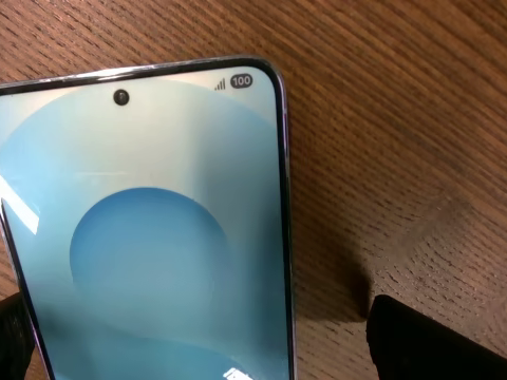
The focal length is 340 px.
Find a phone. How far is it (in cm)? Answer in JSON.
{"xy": [134, 153], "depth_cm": 8.0}
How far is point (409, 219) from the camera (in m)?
0.10
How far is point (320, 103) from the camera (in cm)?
8.5
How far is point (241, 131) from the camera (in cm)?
7.9
